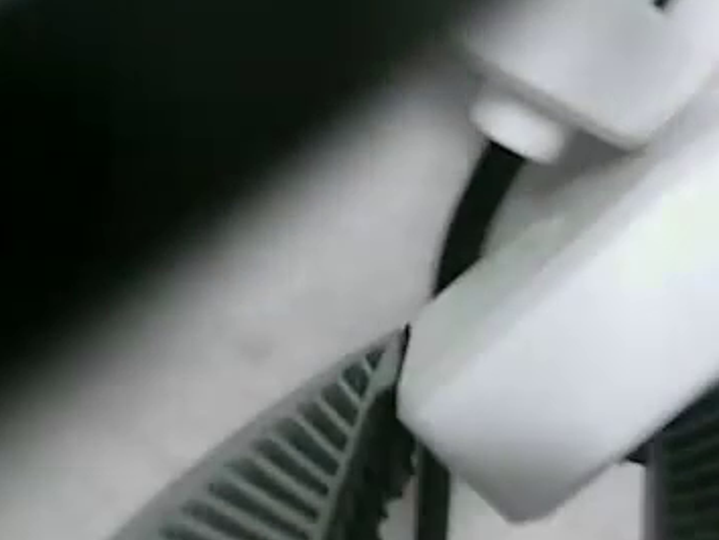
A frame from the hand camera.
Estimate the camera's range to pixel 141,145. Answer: 126 mm.
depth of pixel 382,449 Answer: 113 mm.
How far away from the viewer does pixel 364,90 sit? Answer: 117 mm.
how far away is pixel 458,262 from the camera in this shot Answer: 123 mm.
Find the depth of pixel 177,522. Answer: 96 mm.
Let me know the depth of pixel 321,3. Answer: 113 mm.
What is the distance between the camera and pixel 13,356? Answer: 144 mm.
